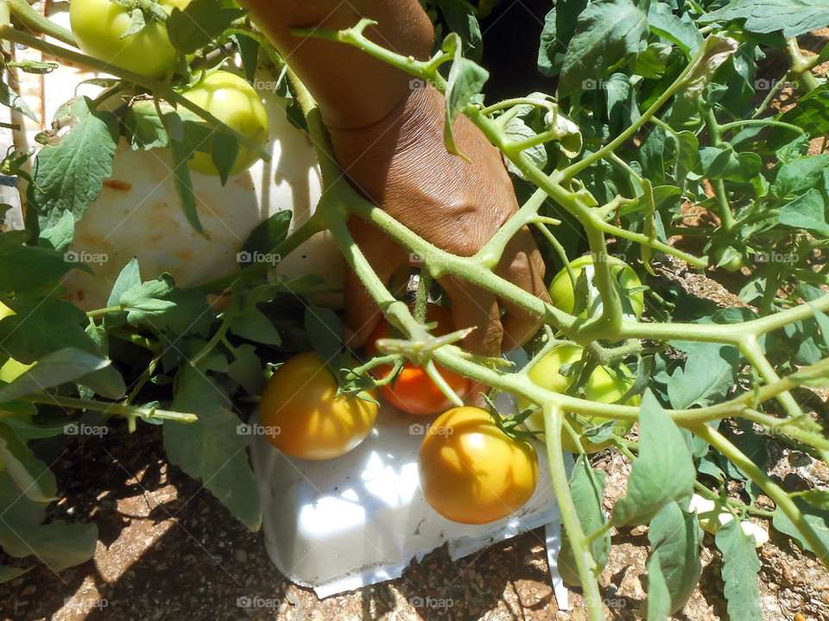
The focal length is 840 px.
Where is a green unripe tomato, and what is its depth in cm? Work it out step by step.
Pixel: (592, 392)
Endpoints: (534, 366), (629, 429)
Span in the image = sqrt((629 - 534)**2 + (429 - 366)**2) = 114 px
Physical span ~ 6.6 cm
Distance = focal length * physical span / span in the image = 840 * 6.6 / 114 = 48.6 cm
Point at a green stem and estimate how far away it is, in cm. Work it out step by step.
Pixel: (110, 407)
Endpoints: (18, 397), (196, 419)
Span in the image = sqrt((196 - 18)**2 + (419 - 397)**2) = 179 px
Physical span ~ 8.8 cm
Distance = focal length * physical span / span in the image = 840 * 8.8 / 179 = 41.3 cm
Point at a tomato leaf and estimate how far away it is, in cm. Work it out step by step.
Pixel: (212, 446)
Endpoints: (180, 368), (250, 529)
Span in the image = sqrt((250 - 180)**2 + (529 - 368)**2) = 176 px
Physical span ~ 9.1 cm
Distance = focal length * physical span / span in the image = 840 * 9.1 / 176 = 43.4 cm
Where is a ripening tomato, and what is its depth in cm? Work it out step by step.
Pixel: (475, 467)
Endpoints: (426, 435), (526, 501)
Span in the image = sqrt((526 - 426)**2 + (501 - 435)**2) = 120 px
Physical span ~ 6.6 cm
Distance = focal length * physical span / span in the image = 840 * 6.6 / 120 = 46.2 cm
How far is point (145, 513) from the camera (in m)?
0.504
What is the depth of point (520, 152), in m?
0.368
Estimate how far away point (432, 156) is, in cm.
47.1
